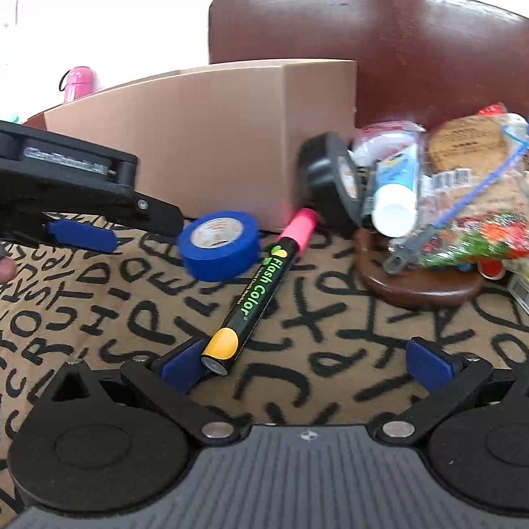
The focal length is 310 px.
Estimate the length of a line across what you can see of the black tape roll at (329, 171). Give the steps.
Actual size ≈ 7.4 cm
Edge pixels: (311, 138), (354, 231)
Size in pixels = sqrt((354 - 311)^2 + (231 - 138)^2) = 102 px
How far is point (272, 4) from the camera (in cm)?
31.8
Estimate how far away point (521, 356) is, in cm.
14.7
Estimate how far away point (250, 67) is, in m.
0.153
